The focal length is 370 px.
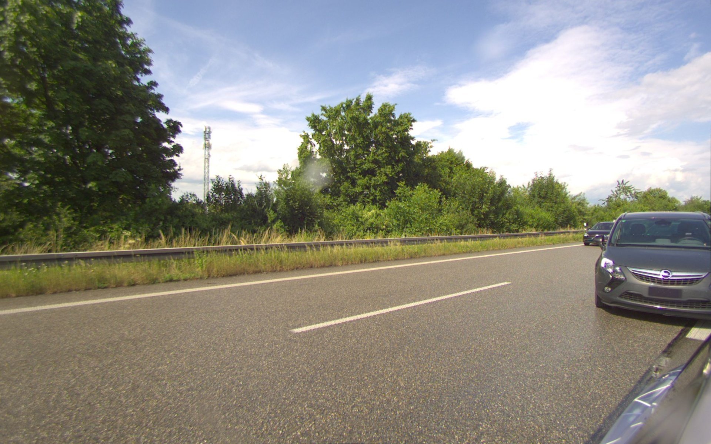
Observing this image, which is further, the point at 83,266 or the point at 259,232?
the point at 259,232

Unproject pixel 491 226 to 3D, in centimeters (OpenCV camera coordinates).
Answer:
(988, 58, 2570)

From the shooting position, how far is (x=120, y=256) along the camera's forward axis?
867 cm

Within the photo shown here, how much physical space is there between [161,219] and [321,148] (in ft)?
45.9

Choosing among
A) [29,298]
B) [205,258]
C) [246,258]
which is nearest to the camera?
[29,298]

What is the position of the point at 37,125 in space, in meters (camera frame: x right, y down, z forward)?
(-10.11, -2.86, 11.88)

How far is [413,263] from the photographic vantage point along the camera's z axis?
40.5 feet

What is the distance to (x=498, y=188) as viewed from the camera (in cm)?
2844

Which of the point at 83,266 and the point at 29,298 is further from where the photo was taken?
the point at 83,266

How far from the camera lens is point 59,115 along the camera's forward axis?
405 inches

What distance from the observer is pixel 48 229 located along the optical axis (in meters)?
9.97

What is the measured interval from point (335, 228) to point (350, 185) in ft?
27.3

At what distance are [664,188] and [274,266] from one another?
90507 millimetres

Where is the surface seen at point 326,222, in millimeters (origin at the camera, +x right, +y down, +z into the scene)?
(-1078, 204, 16660)

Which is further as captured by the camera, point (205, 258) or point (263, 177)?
point (263, 177)

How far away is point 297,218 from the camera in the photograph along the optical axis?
15333mm

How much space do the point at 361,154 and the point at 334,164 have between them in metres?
2.06

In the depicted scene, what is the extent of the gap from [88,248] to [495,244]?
56.0 feet

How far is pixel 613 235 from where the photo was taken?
20.8ft

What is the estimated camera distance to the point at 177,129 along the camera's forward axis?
14200 millimetres

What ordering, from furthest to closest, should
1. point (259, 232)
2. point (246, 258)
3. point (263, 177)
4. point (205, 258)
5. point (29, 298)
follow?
point (263, 177)
point (259, 232)
point (246, 258)
point (205, 258)
point (29, 298)

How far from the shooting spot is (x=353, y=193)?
89.9 ft

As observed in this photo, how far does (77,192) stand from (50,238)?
1572mm
